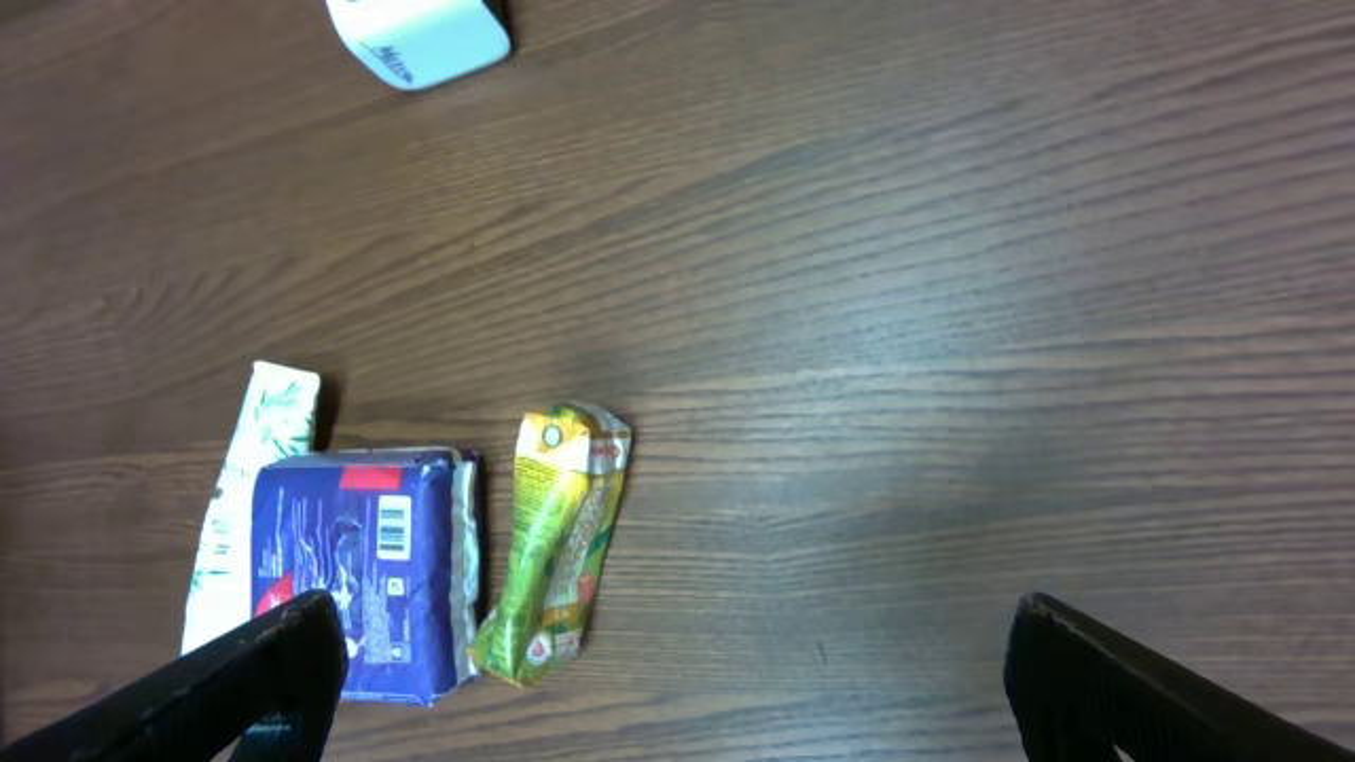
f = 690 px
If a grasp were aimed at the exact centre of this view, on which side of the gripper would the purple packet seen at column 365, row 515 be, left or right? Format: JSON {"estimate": "left"}
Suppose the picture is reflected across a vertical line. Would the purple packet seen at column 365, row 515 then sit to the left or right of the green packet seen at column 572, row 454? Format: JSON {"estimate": "right"}
